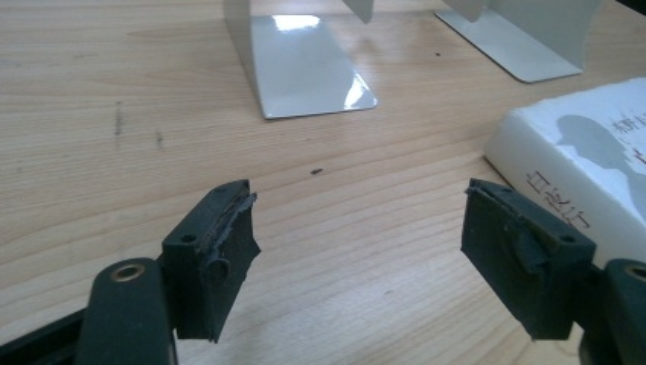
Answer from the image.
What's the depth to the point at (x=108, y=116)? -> 188 mm.
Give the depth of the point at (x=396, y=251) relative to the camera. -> 162 mm.
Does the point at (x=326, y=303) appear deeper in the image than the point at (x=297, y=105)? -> No.
